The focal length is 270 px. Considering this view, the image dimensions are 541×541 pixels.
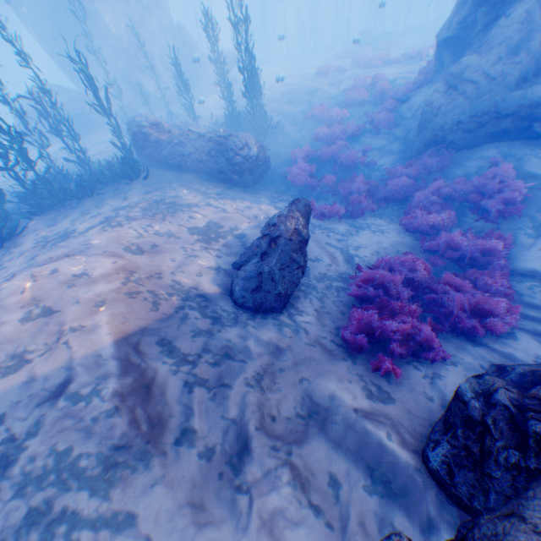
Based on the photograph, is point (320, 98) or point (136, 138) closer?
point (136, 138)

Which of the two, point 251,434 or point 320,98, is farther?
point 320,98

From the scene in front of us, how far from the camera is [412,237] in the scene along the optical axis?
8422 millimetres

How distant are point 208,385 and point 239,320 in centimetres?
154

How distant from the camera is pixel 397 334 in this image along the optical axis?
4.74m

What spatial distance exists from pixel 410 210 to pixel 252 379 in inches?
326

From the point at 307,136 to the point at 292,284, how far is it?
13221 mm

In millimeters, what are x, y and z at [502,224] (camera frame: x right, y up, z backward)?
(6769, 1344, -7891)

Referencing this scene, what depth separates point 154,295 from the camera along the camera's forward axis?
4.84m

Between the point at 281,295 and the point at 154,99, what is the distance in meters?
25.8

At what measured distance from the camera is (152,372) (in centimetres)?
352

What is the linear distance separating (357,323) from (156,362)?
3245 mm

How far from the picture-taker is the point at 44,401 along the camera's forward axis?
3008 millimetres

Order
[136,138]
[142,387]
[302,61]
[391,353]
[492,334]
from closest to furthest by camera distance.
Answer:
[142,387], [391,353], [492,334], [136,138], [302,61]

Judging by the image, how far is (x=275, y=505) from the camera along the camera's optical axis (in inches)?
99.2

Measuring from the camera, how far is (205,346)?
4141 millimetres

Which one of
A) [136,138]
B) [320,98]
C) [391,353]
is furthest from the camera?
[320,98]

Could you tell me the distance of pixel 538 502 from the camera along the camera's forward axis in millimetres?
1749

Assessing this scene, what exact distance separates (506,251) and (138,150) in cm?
1431

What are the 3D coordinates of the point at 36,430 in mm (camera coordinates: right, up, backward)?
(-2386, -1635, -2762)

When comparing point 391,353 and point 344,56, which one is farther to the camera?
point 344,56

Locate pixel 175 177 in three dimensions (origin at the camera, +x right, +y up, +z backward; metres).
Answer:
(-3.89, 3.79, -11.07)

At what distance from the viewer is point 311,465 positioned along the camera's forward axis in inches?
113
